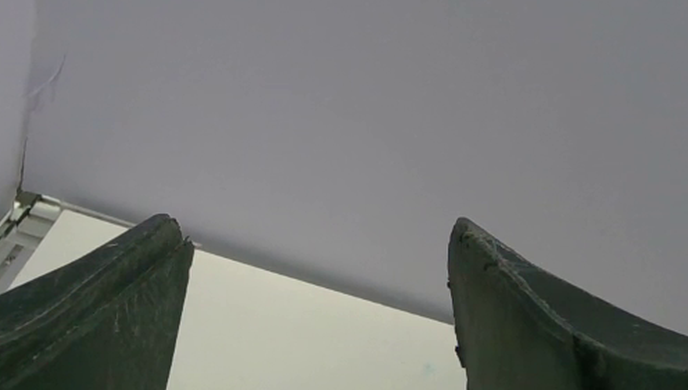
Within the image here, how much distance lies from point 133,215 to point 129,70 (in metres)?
0.192

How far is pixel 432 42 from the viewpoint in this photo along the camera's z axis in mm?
541

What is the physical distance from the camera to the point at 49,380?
0.266 feet

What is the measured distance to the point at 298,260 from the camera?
724 millimetres

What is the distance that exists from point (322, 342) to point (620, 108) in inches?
15.11

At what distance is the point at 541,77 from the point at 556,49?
1.14 inches

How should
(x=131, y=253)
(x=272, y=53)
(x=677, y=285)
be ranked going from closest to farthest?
1. (x=131, y=253)
2. (x=272, y=53)
3. (x=677, y=285)

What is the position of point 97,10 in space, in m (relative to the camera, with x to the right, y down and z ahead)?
(-0.232, -0.174, 0.552)

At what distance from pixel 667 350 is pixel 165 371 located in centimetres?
10.0

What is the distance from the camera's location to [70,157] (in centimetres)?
66.2

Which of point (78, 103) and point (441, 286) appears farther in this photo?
point (441, 286)

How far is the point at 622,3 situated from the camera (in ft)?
1.655

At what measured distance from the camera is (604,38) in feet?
1.720

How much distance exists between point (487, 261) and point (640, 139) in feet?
1.784

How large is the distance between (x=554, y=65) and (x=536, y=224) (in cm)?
18.7

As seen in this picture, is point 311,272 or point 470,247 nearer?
point 470,247

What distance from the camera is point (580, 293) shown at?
9.5 cm

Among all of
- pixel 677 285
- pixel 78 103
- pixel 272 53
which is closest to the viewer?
pixel 272 53

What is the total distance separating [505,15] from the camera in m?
0.520

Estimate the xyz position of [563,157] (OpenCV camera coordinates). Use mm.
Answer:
(219, -38, 603)

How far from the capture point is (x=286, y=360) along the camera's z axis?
62.9cm

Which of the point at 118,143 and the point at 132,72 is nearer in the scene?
the point at 132,72

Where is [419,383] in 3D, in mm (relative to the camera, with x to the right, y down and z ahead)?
(81, 203, 664)
